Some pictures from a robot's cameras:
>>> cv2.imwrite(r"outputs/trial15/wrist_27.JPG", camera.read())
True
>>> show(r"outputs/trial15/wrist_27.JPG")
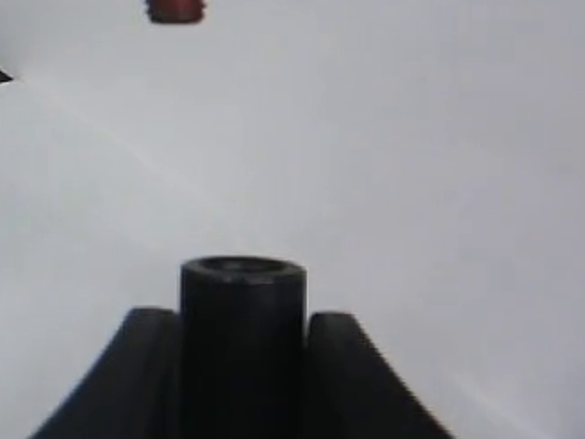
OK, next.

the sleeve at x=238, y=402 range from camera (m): 0.113
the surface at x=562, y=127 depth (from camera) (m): 0.665
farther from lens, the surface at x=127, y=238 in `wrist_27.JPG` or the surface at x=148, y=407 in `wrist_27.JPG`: surface at x=127, y=238 in `wrist_27.JPG`
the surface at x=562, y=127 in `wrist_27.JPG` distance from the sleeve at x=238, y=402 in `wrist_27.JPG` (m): 0.596
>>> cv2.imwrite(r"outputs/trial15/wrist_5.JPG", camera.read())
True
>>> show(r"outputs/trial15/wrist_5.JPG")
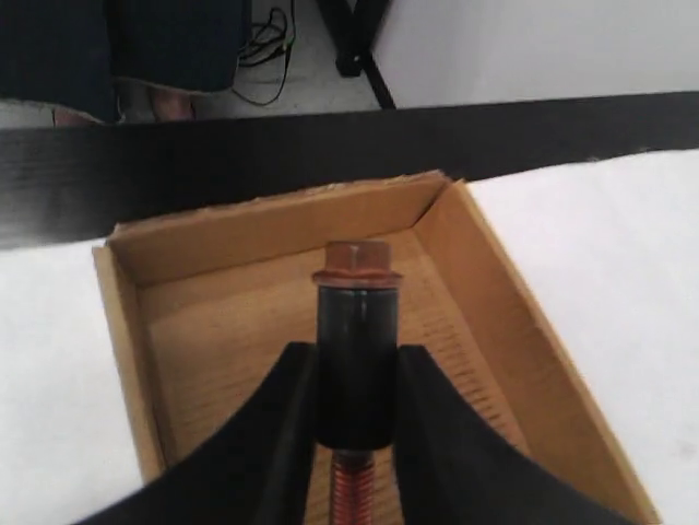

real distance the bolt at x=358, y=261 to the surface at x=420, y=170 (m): 0.190
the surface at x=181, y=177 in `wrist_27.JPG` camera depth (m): 0.808
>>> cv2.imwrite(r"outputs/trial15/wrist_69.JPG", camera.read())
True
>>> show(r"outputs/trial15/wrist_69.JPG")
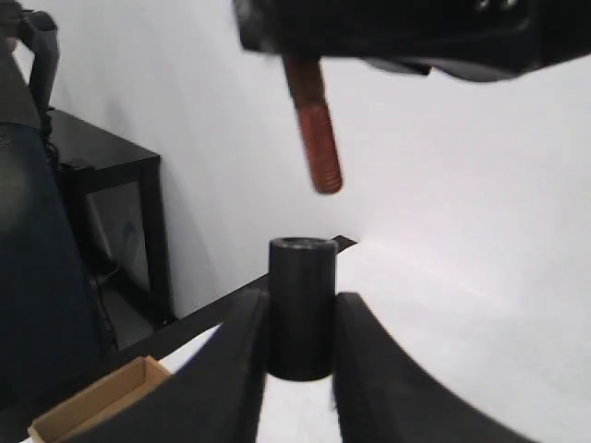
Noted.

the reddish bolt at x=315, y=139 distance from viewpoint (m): 0.119
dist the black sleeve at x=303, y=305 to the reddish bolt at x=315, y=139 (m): 0.043
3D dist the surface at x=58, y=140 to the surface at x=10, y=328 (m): 0.719
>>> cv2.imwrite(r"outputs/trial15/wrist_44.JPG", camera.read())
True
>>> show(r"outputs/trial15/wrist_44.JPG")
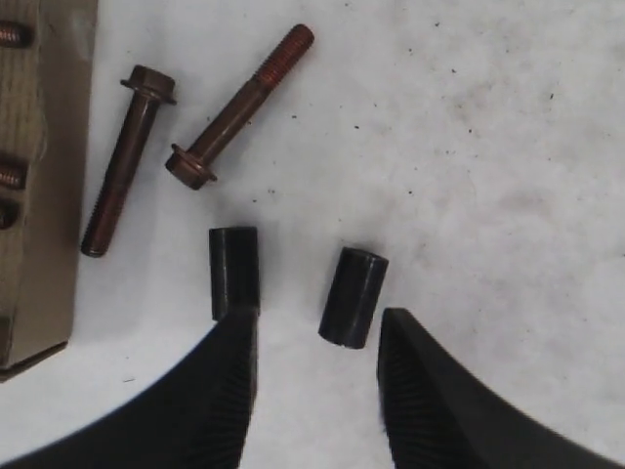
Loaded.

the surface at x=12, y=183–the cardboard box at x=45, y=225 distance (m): 0.030
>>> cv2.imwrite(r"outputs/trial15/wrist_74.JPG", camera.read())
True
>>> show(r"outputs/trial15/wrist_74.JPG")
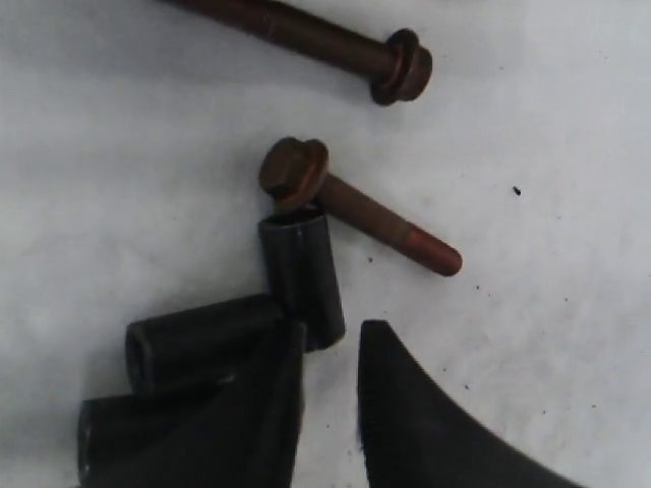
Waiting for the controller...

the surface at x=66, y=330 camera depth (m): 0.116
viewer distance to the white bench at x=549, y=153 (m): 0.188
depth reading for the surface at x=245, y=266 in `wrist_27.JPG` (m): 0.119
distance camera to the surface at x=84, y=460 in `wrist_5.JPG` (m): 0.181
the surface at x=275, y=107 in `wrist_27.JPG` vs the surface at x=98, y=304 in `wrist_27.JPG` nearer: surface at x=98, y=304 in `wrist_27.JPG`
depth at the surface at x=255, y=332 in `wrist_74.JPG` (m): 0.122
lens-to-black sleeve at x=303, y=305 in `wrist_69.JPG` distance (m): 0.108
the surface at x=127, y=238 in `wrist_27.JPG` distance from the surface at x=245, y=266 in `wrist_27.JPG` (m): 0.610
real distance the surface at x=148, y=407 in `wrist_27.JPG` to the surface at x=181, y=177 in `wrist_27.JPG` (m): 0.726
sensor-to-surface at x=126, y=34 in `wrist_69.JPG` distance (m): 1.372
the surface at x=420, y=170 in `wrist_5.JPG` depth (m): 0.293
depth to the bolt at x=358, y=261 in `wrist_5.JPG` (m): 0.111
